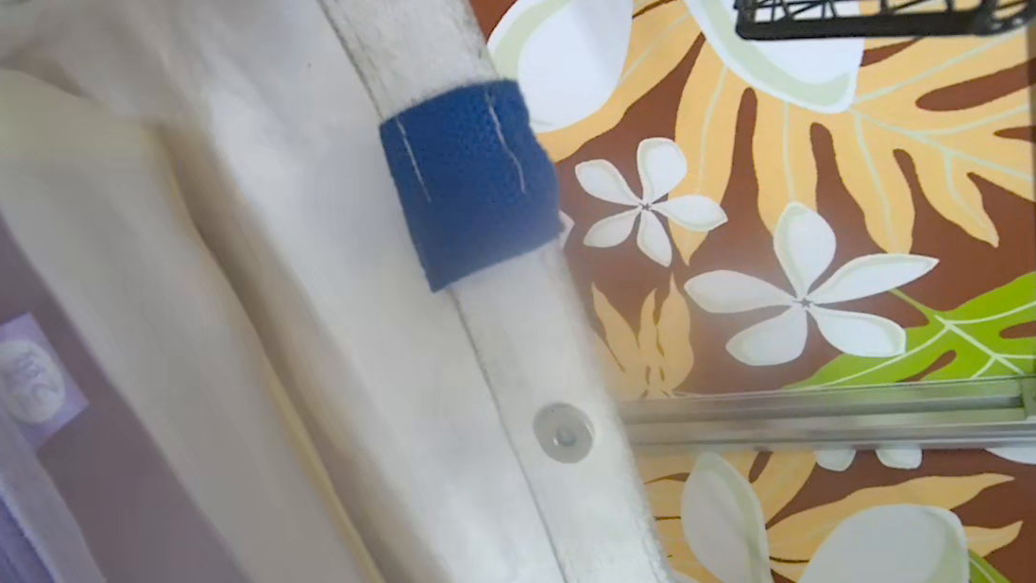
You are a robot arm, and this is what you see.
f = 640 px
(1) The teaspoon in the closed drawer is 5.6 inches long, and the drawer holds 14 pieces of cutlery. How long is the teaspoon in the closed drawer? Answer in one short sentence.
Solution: The teaspoon is 5.6 inches long.
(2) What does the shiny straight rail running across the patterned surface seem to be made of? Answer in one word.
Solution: Metal
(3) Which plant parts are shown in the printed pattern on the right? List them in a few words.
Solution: Flowers and leaves
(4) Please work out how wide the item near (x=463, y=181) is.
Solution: 3.5 centimeters
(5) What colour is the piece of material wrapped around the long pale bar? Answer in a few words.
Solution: Dark blue
